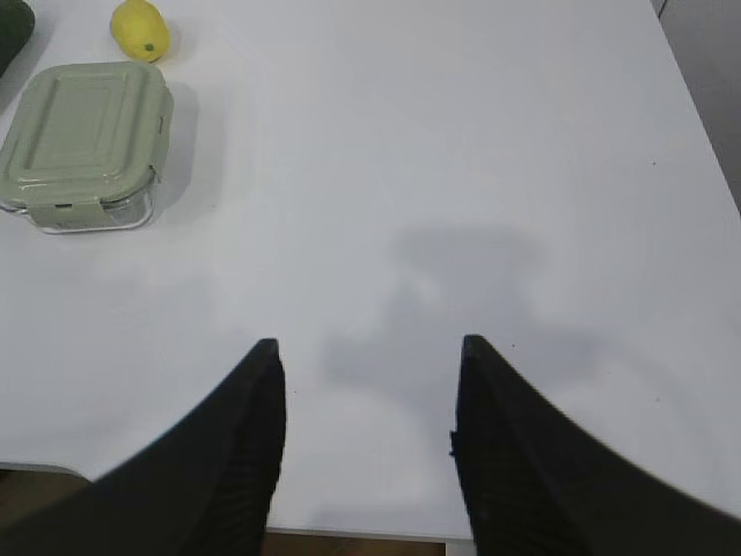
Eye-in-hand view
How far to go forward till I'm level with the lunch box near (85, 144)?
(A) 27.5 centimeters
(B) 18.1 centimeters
A
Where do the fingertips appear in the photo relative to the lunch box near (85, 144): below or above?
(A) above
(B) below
B
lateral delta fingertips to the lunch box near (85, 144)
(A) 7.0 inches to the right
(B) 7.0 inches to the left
B
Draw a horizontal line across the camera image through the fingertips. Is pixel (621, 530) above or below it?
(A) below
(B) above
A
